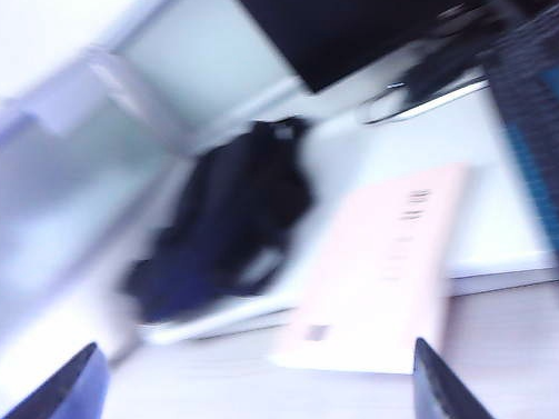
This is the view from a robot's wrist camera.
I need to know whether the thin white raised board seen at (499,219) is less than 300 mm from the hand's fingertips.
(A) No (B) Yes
(A)
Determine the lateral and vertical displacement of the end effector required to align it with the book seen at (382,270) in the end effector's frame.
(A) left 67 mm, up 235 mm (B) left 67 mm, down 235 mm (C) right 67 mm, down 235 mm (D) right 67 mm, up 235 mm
(C)
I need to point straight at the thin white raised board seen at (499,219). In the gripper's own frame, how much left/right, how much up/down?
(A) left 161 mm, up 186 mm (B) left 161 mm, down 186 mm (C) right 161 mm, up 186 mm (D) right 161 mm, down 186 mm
(D)
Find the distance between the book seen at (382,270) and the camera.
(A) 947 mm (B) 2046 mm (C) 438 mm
(C)
